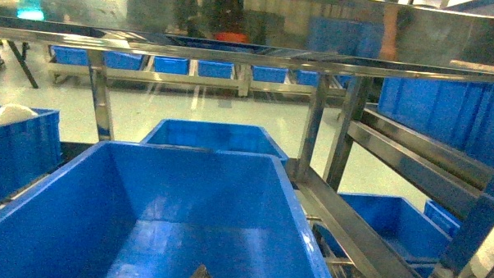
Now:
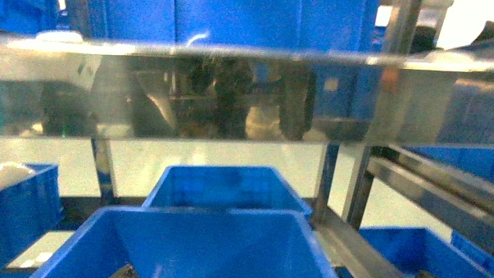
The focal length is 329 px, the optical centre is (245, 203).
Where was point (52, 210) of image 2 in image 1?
[53, 151]
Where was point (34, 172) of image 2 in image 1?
[37, 114]
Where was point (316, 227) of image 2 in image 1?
[298, 186]
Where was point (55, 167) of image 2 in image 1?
[56, 112]
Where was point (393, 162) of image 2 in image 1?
[373, 128]
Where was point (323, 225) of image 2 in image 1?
[304, 184]
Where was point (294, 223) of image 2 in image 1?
[271, 165]
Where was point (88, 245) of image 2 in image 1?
[90, 168]
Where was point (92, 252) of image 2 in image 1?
[93, 175]
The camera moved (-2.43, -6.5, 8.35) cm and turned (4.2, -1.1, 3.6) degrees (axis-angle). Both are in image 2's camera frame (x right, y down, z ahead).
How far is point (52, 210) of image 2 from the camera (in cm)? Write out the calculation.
Same point in image 1: (53, 151)
Lens distortion: small
With the camera's turn undone = (53, 151) rotated by (-4.2, 1.1, -3.6) degrees = (61, 188)
Shift in y = 188 − 210 = -22 px
Pixels from centre = 188 − 203 = -15 px
Depth = (focal length × move down − pixels from centre × move ahead) / shift = (329 × (-6.5) − (-15) × 8.35) / (-22) = (-2138.5 − (-125.25)) / (-22) = -2013.25 / (-22) = 91.5 cm
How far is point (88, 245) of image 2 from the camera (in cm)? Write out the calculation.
Same point in image 1: (90, 168)
Lens distortion: small
With the camera's turn undone = (90, 168) rotated by (-4.2, 1.1, -3.6) degrees = (97, 202)
Shift in y = 202 − 245 = -43 px
Pixels from centre = 202 − 203 = -1 px
Depth = (focal length × move down − pixels from centre × move ahead) / shift = (329 × (-6.5) − (-1) × 8.35) / (-43) = (-2138.5 − (-8.35)) / (-43) = -2130.15 / (-43) = 49.5 cm
